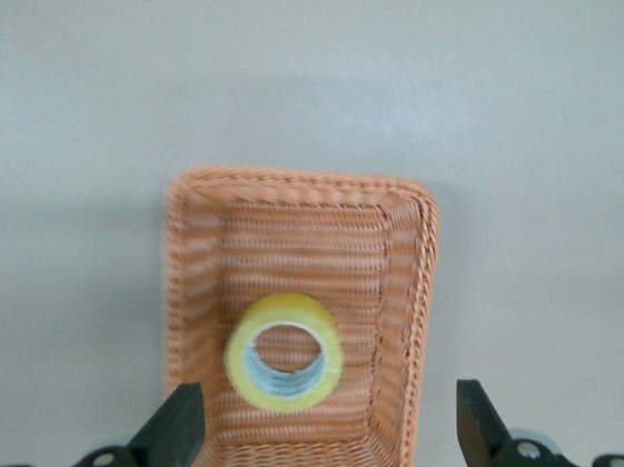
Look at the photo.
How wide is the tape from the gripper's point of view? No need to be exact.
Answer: 11 centimeters.
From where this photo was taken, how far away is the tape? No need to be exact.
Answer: 41 centimeters.
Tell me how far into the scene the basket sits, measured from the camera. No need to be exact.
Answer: 44 centimeters.
